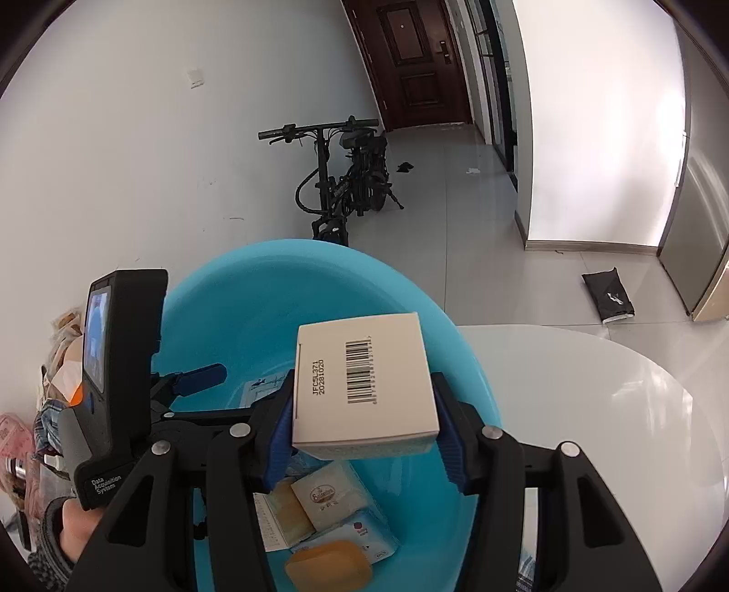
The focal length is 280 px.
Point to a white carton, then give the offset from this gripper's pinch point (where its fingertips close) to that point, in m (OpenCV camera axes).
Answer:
(365, 364), offset (0.000, -0.015, -0.030)

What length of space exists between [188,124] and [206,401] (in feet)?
3.58

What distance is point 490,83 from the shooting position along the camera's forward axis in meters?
1.70

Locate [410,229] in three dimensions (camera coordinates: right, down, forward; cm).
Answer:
(29.8, -48.2, 170.8)

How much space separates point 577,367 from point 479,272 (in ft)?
3.87

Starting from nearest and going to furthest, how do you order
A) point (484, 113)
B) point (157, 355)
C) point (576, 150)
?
point (157, 355)
point (576, 150)
point (484, 113)

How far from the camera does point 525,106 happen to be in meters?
0.82

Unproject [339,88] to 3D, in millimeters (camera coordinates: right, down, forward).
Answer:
(-215, -1990, 1988)

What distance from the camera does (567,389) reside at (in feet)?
0.72

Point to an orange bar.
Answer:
(328, 569)

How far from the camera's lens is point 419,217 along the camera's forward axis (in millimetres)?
1767

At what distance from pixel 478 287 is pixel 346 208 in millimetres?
867

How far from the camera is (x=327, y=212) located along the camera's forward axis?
1.19 m

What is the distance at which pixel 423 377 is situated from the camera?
9.4 cm

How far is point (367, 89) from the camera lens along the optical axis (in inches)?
105.92

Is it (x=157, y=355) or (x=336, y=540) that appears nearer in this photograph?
(x=336, y=540)

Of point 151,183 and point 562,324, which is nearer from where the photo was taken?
point 151,183

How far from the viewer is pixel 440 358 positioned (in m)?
0.12

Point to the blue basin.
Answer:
(219,292)

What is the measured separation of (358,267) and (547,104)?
1232 millimetres
